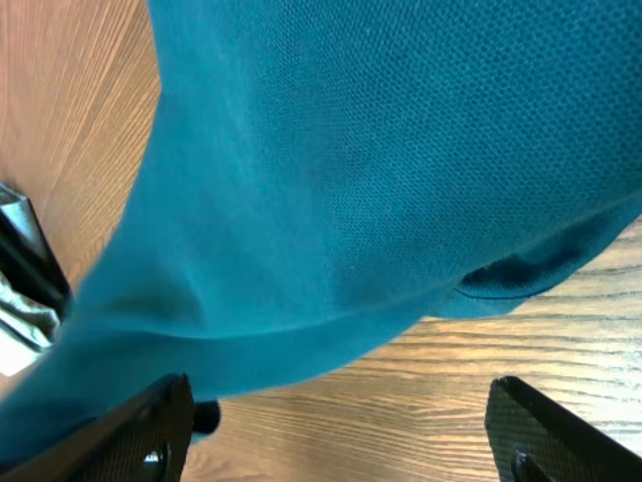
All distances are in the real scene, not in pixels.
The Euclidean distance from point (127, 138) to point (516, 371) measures 333 millimeters.
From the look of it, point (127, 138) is 362 millimeters from the camera.
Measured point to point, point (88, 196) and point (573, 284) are 472 millimeters apart.
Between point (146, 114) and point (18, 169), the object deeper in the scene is point (18, 169).
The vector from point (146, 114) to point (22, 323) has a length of 479 millimeters.
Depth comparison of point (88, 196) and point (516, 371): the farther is point (88, 196).
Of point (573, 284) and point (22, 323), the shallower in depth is point (573, 284).
